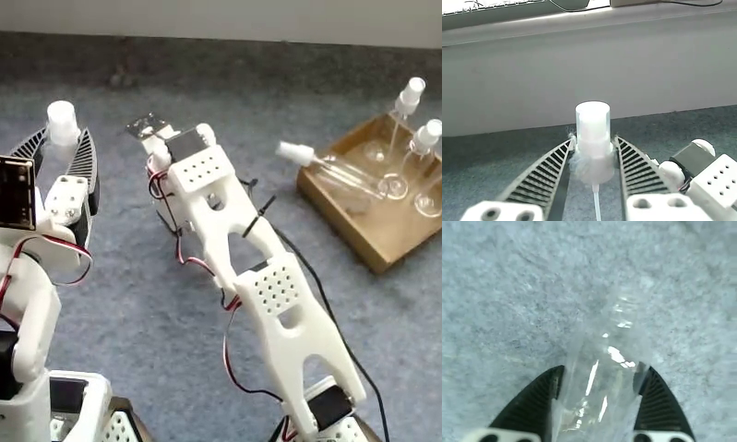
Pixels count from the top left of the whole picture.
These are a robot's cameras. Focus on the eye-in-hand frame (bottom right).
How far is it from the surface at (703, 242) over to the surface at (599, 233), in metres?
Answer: 0.049 m
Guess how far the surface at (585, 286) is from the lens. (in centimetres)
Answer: 10.8 cm
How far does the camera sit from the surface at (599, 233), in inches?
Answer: 3.9 in
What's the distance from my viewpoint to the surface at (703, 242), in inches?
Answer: 3.9 in
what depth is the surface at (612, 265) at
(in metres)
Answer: 0.104 m
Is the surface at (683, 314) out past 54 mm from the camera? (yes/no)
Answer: yes
